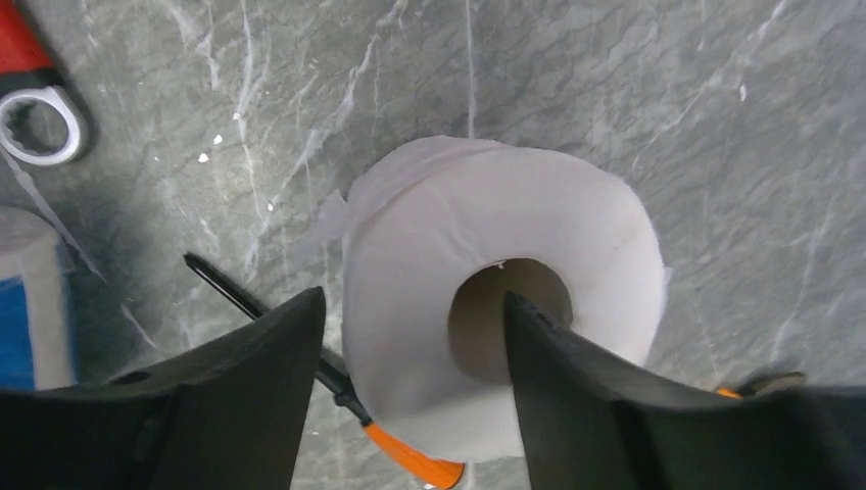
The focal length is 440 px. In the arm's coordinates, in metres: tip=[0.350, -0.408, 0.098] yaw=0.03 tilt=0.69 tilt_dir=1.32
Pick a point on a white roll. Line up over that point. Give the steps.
White roll: at (476, 218)
Going straight down, the gripper lands at: (413, 299)
Gap right in the picture ≈ 0.013 m
Gap up in the picture ≈ 0.032 m
Picture right, in the arm's axes = (cos(yaw), sin(yaw)) = (cos(0.03), sin(0.03)) = (1.000, 0.030)
Picture up, in the arm's axes = (-sin(yaw), cos(yaw)) = (-0.030, 1.000)
Move = gap right · picture right + gap up · picture up = 0.013 · (1.000, 0.030) + 0.032 · (-0.030, 1.000) = (0.012, 0.032) m
Goal = tip + move = (0.350, -0.408) + (0.012, 0.032) = (0.362, -0.376) m
Distance to move = √(0.012² + 0.032²) = 0.034 m
Lined up before moving (within 0.02 m)? 0.034 ≥ 0.02, so no
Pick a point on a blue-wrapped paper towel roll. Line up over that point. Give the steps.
Blue-wrapped paper towel roll: at (37, 336)
Going straight down, the gripper lands at: (413, 299)
Gap right in the picture ≈ -0.126 m
Gap up in the picture ≈ -0.014 m
Picture right, in the arm's axes = (cos(yaw), sin(yaw)) = (cos(0.03), sin(0.03)) = (1.000, 0.030)
Picture up, in the arm's axes = (-sin(yaw), cos(yaw)) = (-0.030, 1.000)
Move = gap right · picture right + gap up · picture up = -0.126 · (1.000, 0.030) + (-0.014) · (-0.030, 1.000) = (-0.126, -0.018) m
Goal = tip + move = (0.350, -0.408) + (-0.126, -0.018) = (0.224, -0.426) m
Distance to move = √((-0.126)² + (-0.018)²) = 0.127 m
Lined up before moving (within 0.02 m)? 0.127 ≥ 0.02, so no
